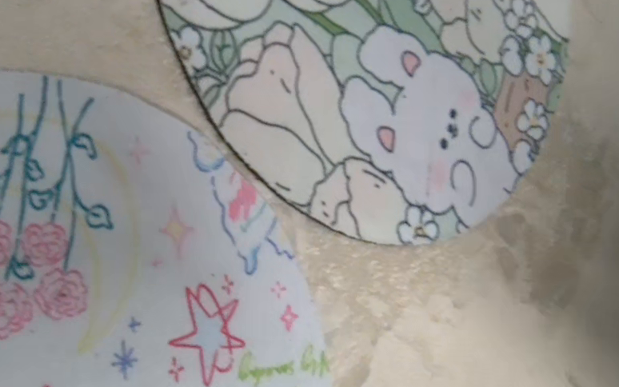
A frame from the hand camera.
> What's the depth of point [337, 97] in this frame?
Around 181 mm.
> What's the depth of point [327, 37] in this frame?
Around 182 mm.
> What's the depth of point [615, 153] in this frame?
Around 263 mm.
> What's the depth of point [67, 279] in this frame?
Around 123 mm.
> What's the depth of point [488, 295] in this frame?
Around 211 mm.
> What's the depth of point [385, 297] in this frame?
Around 184 mm.
